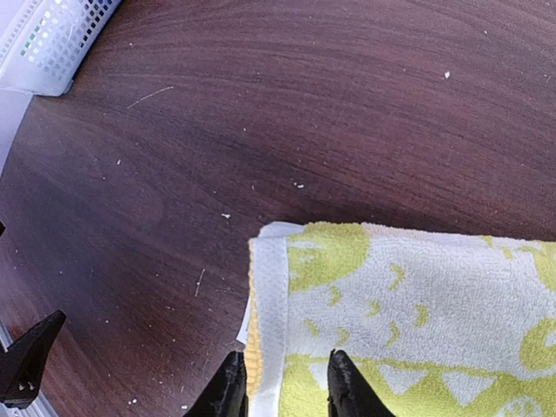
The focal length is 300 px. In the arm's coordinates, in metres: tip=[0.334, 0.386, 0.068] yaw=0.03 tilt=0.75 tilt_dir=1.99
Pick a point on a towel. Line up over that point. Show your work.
Towel: at (443, 317)
Spot straight below the gripper: (307, 349)
Gap right in the image ≈ 0.058 m
Gap up in the image ≈ 0.010 m
Image right, in the arm's axes = (cos(yaw), sin(yaw)) = (cos(0.03), sin(0.03)) = (1.000, 0.030)
Image up, in the arm's axes = (-sin(yaw), cos(yaw)) = (-0.030, 1.000)
Move = gap right * image right + gap up * image up = 0.058 * (1.000, 0.030) + 0.010 * (-0.030, 1.000) = (0.058, 0.012) m
New position = tip + move = (0.334, 0.386) + (0.058, 0.012) = (0.392, 0.398) m
Distance to move = sqrt(0.058^2 + 0.012^2) = 0.059 m
Lined up before the move (within 0.02 m)? 0.059 >= 0.02, so no
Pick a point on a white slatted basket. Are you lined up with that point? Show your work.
White slatted basket: at (58, 45)
Spot straight below the gripper: (307, 349)
Gap right in the image ≈ -0.279 m
Gap up in the image ≈ 0.283 m
Image right, in the arm's axes = (cos(yaw), sin(yaw)) = (cos(0.03), sin(0.03)) = (1.000, 0.030)
Image up, in the arm's axes = (-sin(yaw), cos(yaw)) = (-0.030, 1.000)
Move = gap right * image right + gap up * image up = -0.279 * (1.000, 0.030) + 0.283 * (-0.030, 1.000) = (-0.287, 0.275) m
New position = tip + move = (0.334, 0.386) + (-0.287, 0.275) = (0.047, 0.661) m
Distance to move = sqrt((-0.287)^2 + 0.275^2) = 0.397 m
Lined up (within 0.02 m)? 0.397 >= 0.02, so no
